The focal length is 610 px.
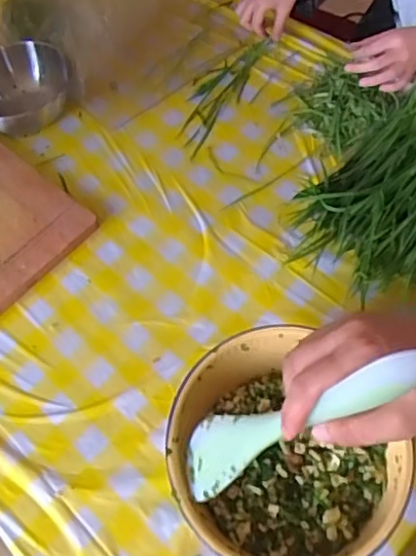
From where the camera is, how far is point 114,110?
89.9 cm

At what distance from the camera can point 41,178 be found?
32.26 inches

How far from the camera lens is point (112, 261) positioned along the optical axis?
29.98 inches

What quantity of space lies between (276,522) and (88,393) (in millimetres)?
250

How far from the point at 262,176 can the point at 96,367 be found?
33.0 cm

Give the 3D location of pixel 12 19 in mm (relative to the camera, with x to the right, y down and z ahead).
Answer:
(-310, -409, 929)

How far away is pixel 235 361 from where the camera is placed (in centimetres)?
60.9

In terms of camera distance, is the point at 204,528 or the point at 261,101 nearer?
the point at 204,528

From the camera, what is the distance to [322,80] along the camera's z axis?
0.89m

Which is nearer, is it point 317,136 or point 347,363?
point 347,363

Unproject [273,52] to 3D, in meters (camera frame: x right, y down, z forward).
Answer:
(0.105, -0.360, 0.941)

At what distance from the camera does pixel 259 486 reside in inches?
22.04

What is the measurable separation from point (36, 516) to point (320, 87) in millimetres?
651

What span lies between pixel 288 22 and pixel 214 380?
64.3cm

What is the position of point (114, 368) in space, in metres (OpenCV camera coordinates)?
(-0.103, 0.097, 0.704)

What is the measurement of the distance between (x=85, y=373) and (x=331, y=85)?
525mm

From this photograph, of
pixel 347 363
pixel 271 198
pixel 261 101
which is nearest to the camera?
pixel 347 363

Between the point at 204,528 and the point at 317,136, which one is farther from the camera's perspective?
the point at 317,136

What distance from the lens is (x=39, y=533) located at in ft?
2.04

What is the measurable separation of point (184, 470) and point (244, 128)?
499mm

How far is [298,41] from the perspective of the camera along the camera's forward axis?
37.25 inches

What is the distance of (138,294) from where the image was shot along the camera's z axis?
29.16 inches

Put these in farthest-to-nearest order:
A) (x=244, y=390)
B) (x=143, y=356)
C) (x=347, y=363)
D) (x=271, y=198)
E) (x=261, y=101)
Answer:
1. (x=261, y=101)
2. (x=271, y=198)
3. (x=143, y=356)
4. (x=244, y=390)
5. (x=347, y=363)
